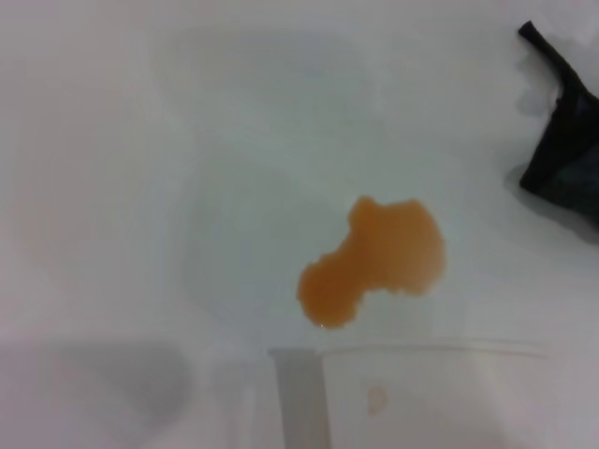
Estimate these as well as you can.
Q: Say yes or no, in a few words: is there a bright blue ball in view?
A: No, there isn't one.
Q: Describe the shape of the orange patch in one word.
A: Irregular
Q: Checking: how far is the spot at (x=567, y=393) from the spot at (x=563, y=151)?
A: 5 inches.
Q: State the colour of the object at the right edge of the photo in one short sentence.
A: It is black.
